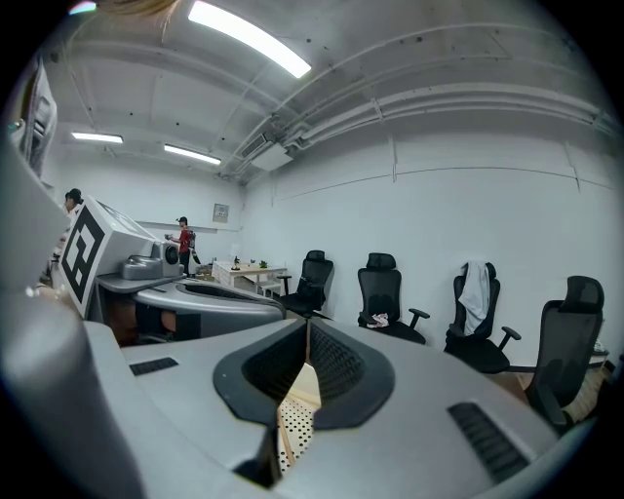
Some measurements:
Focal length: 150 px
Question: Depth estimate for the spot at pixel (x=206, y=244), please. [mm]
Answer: 3851 millimetres, roughly.

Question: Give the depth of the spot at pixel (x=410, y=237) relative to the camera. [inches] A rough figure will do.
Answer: 58 inches from the camera.

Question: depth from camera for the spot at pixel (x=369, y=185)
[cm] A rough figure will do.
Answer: 184 centimetres, roughly.

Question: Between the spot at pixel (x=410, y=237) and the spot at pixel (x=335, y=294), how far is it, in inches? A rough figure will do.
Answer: Somewhere around 50 inches.

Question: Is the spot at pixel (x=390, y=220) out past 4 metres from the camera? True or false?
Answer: False

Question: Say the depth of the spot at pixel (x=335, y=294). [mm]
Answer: I'd say 2106 millimetres.

